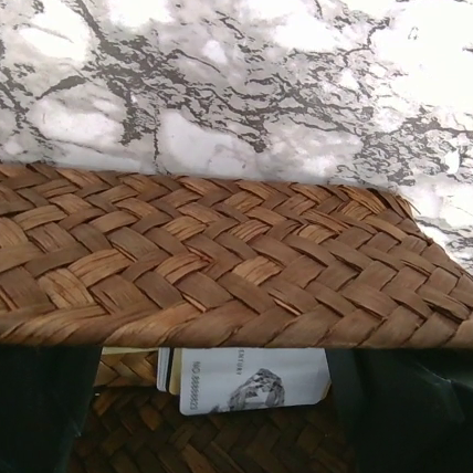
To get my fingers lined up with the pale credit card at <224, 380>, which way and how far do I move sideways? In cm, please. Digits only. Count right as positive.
0.4
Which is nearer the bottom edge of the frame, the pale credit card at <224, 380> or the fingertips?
the pale credit card at <224, 380>
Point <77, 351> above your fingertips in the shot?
no
